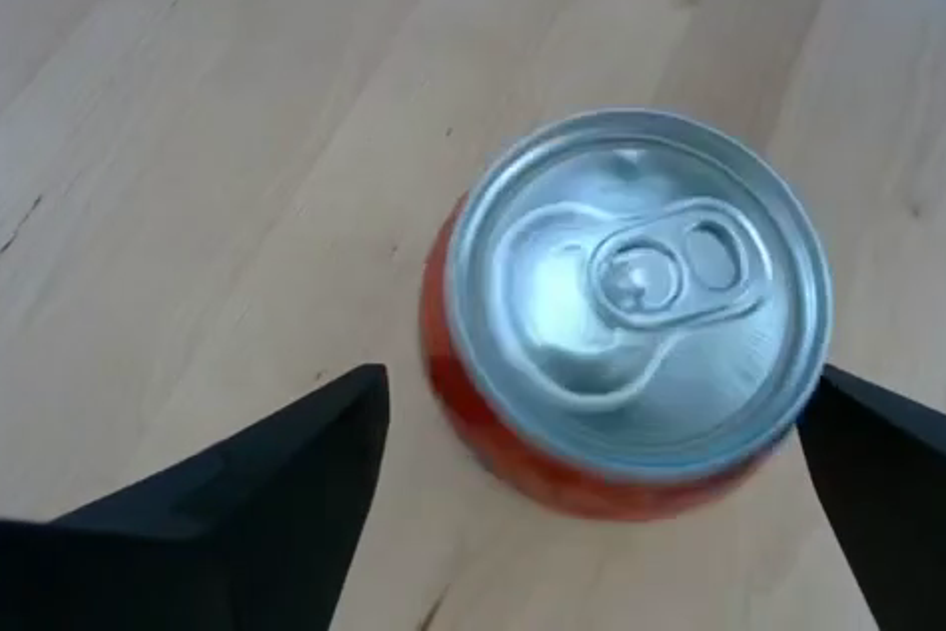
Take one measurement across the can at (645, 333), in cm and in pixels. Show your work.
True size ≈ 5.6 cm
Endpoints: (483, 178), (767, 449)
Apparent size = √((767 - 483)² + (449 - 178)²) = 393 px
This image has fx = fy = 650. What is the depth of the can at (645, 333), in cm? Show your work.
Distance from the camera = focal length × true size / apparent size = 650 × 5.6 / 393 = 9.3 cm
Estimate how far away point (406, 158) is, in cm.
22.0
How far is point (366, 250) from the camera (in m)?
0.21
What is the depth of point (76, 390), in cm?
18.5
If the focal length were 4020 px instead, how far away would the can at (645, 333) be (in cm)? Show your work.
Distance from the camera = focal length × true size / apparent size = 4020 × 5.6 / 393 = 57.3 cm
